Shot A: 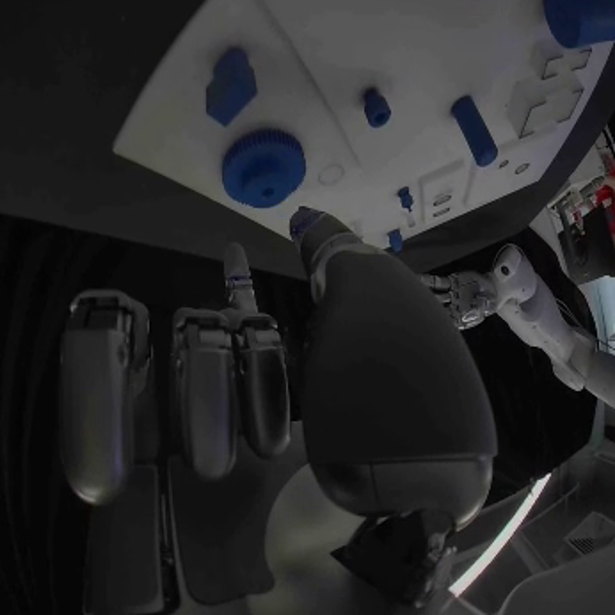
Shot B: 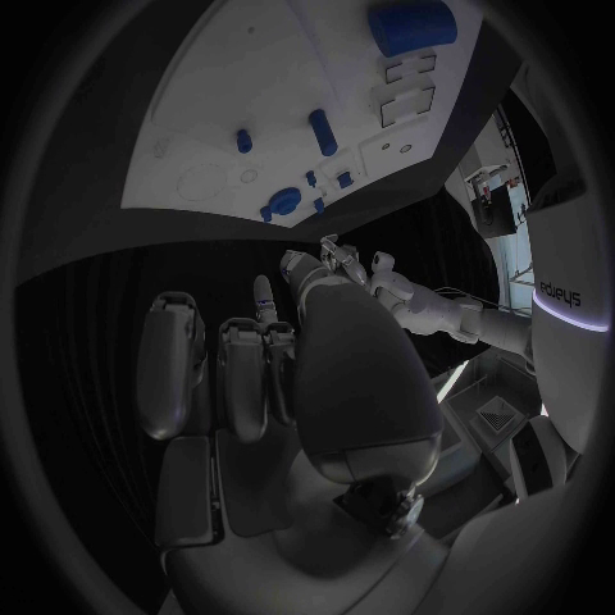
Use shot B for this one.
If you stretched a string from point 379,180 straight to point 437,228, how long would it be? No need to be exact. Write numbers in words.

Forty-five inches

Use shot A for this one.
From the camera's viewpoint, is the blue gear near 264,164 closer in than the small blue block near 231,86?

No

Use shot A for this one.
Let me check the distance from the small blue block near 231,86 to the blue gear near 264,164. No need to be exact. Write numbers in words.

Three inches

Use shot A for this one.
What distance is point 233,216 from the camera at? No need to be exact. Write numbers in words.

Nine inches

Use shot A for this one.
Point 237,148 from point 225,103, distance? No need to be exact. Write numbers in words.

Two inches

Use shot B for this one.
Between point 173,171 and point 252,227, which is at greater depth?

Point 252,227

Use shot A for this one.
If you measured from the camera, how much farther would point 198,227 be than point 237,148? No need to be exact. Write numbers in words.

Three inches

